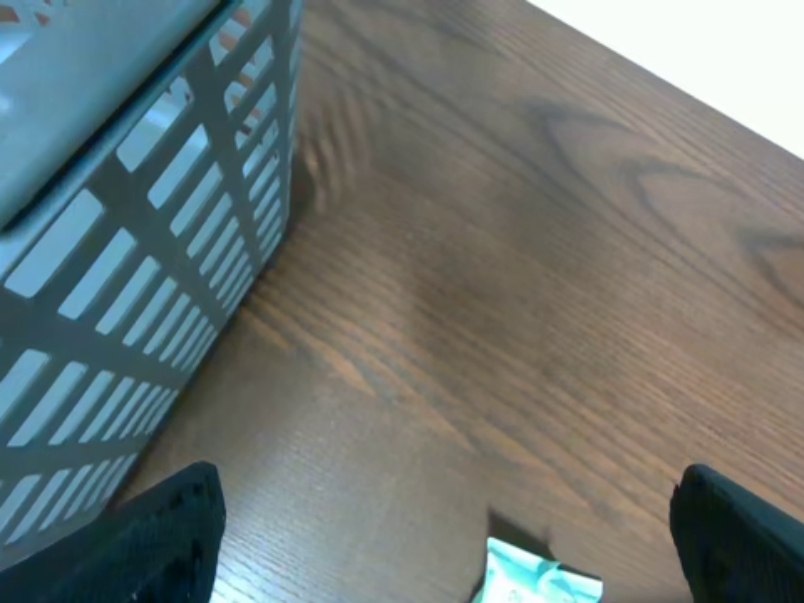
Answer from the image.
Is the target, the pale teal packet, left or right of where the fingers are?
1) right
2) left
1
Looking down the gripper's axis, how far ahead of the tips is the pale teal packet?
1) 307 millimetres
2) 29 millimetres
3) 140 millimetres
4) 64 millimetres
3
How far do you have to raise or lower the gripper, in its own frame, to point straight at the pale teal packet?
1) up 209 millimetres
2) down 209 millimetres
2
